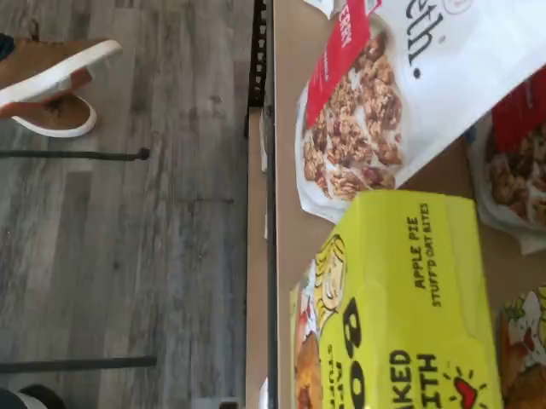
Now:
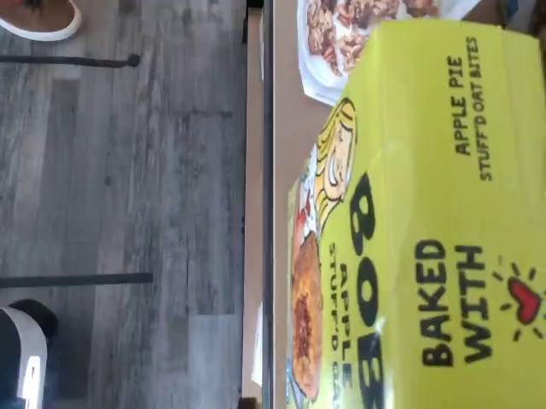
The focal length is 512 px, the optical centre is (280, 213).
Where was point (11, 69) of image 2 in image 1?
[28, 163]
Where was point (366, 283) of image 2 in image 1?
[356, 380]
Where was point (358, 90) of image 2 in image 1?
[346, 234]
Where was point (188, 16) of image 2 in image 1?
[194, 114]
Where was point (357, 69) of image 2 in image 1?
[344, 219]
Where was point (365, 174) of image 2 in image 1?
[353, 298]
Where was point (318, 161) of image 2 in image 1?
[317, 275]
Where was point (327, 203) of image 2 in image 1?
[324, 311]
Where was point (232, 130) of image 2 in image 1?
[234, 216]
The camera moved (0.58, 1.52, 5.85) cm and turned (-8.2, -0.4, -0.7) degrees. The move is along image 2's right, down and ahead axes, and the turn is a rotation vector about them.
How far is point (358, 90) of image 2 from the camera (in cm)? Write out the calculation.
Match in image 1: (346, 234)
Lens distortion: small
With the camera's turn undone = (346, 234) rotated by (8.2, 0.4, 0.7) degrees = (350, 161)
Disparity in y = 161 - 90 = 71 px
Pixels from centre = 161 - 213 = -52 px
Depth = (focal length * move down - pixels from centre * move ahead) / disparity = (512 * 1.52 - (-52) * 5.85) / 71 = (778.24 - (-304.2)) / 71 = 1082.44 / 71 = 15.2 cm
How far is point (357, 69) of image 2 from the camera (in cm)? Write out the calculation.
Match in image 1: (344, 219)
Lens distortion: small
With the camera's turn undone = (344, 219) rotated by (8.2, 0.4, 0.7) degrees = (349, 146)
Disparity in y = 146 - 69 = 77 px
Pixels from centre = 146 - 213 = -67 px
Depth = (focal length * move down - pixels from centre * move ahead) / disparity = (512 * 1.52 - (-67) * 5.85) / 77 = (778.24 - (-391.95)) / 77 = 1170.19 / 77 = 15.2 cm
